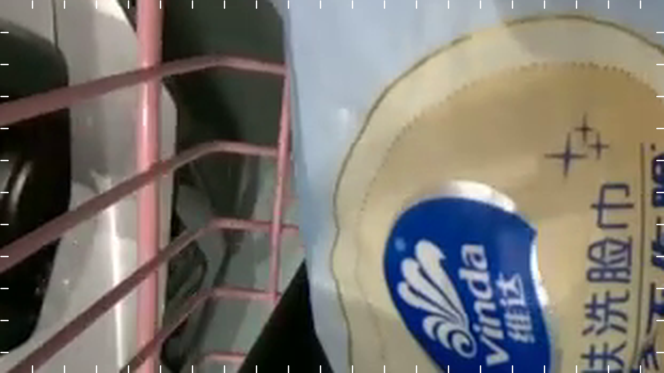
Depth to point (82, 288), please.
65.5 cm

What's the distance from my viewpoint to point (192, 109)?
68.6 cm

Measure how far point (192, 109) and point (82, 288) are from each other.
19.0 cm

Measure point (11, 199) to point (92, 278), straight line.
11.2 cm

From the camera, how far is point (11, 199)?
69.0 cm

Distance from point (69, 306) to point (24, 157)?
13.9 cm

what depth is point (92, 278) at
65.1 cm

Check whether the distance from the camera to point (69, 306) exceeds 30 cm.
yes

